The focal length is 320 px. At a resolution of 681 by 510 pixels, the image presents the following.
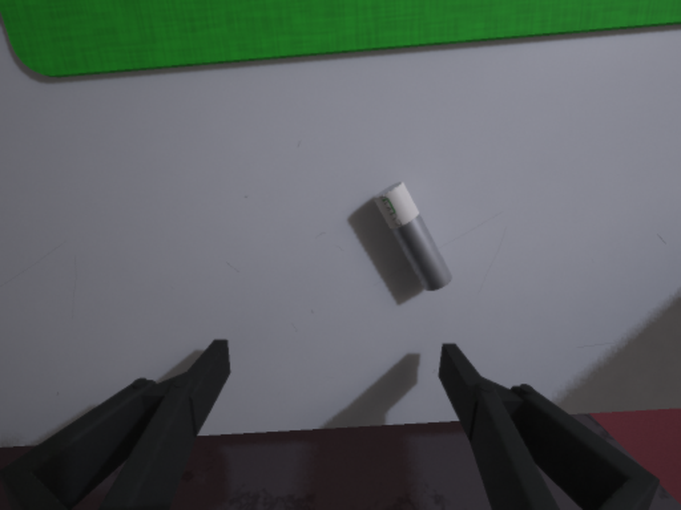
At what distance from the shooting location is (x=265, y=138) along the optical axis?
13.8 cm

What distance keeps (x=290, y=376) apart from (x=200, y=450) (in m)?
0.328

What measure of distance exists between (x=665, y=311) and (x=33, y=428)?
1.144 ft

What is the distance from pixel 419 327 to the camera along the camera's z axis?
16.3cm

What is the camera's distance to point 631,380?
17.3 centimetres

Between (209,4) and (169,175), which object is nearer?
(209,4)

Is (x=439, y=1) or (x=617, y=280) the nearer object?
(x=439, y=1)

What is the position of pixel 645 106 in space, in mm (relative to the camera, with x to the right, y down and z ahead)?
(130, -63, 135)

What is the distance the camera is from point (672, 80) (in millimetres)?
132

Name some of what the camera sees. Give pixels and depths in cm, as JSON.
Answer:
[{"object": "battery", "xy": [412, 237], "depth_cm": 13.6}]

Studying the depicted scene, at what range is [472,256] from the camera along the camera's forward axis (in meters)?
0.153

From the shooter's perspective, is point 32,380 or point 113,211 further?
point 32,380

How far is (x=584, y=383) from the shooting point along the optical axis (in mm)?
173

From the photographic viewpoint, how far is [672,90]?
0.437 ft

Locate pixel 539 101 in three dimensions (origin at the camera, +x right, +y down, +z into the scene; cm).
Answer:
(8.4, -6.5, 13.4)

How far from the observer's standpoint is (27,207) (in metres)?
0.146

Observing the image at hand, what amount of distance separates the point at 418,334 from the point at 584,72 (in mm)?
136

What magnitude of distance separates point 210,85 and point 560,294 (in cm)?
19.0
